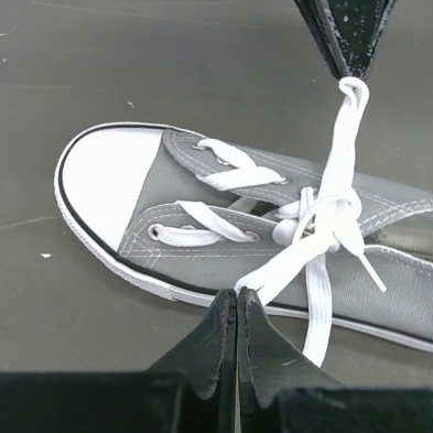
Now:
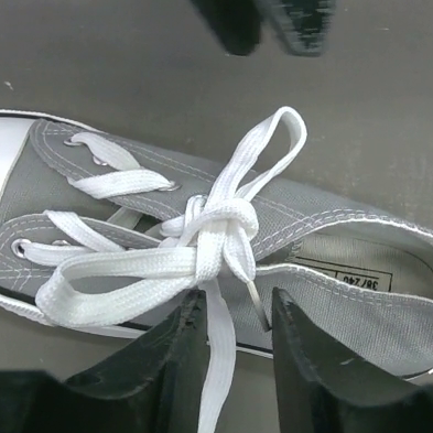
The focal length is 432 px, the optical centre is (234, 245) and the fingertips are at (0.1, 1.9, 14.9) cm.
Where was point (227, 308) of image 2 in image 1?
[328, 281]
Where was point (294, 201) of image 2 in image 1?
[386, 193]
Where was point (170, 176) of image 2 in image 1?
[281, 173]
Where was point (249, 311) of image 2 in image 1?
[345, 285]
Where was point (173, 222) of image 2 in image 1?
[289, 206]
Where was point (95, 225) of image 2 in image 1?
[219, 211]
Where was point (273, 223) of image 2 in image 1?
[372, 209]
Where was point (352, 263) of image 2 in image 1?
[428, 251]
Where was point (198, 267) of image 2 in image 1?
[315, 242]
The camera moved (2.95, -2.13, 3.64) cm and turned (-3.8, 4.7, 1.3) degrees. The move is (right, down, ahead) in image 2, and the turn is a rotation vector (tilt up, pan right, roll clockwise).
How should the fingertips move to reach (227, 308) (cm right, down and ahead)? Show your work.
In image 1: (328, 281)
Lens distortion: small
Without the rotation = (328, 281) rotated by (3.8, -4.7, -1.3) degrees = (292, 250)
Disparity in x = 292 - 227 = 65 px
Pixels from centre = 292 - 234 = 58 px
Depth = (focal length · move right - pixels from centre · move ahead) / disparity = (432 · 2.95 - 58 · 3.64) / 65 = (1274.4 - 211.12) / 65 = 1063.28 / 65 = 16.4 cm
Right of the camera = (x - centre x) · depth / focal length = (227 - 234) · 16.4 / 432 = -0.3 cm
Down from the camera = (y - centre y) · depth / focal length = (308 - 245) · 16.4 / 432 = 2.4 cm
From the fingertips = (right, down, depth) - fingertips = (-0.3, 2.4, 16.4) - (0.1, 1.9, 14.9) = (-0.4, 0.5, 1.5) cm
Between the fingers? maybe
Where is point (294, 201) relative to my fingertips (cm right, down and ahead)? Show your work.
In image 1: (386, 193)
Lens distortion: small
Without the rotation = (386, 193) rotated by (3.8, -4.7, -1.3) degrees = (347, 162)
Disparity in x = 347 - 294 = 53 px
Pixels from centre = 347 - 234 = 113 px
Depth = (focal length · move right - pixels from centre · move ahead) / disparity = (432 · 2.95 - 113 · 3.64) / 53 = (1274.4 - 411.32) / 53 = 863.08 / 53 = 16.3 cm
Right of the camera = (x - centre x) · depth / focal length = (294 - 234) · 16.3 / 432 = 2.3 cm
Down from the camera = (y - centre y) · depth / focal length = (201 - 245) · 16.3 / 432 = -1.7 cm
From the fingertips = (right, down, depth) - fingertips = (2.3, -1.7, 16.3) - (0.1, 1.9, 14.9) = (2.2, -3.6, 1.4) cm
Between the fingers? no
